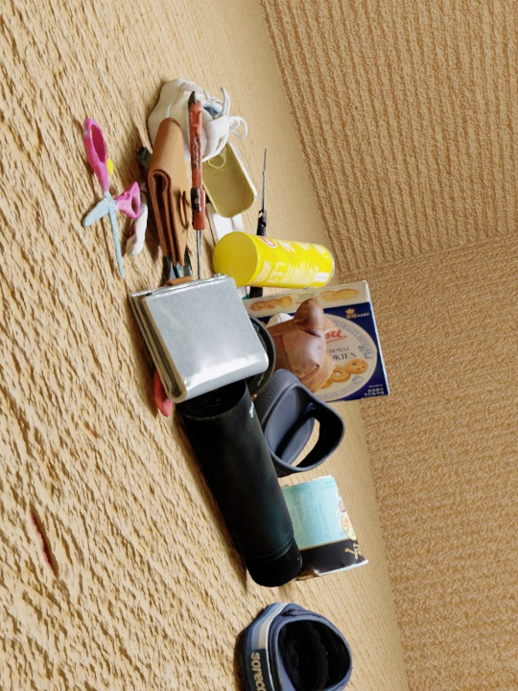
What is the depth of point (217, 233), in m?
1.27
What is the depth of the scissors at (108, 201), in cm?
72.9
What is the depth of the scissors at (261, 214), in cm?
129.3
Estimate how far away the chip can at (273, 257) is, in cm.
119.8
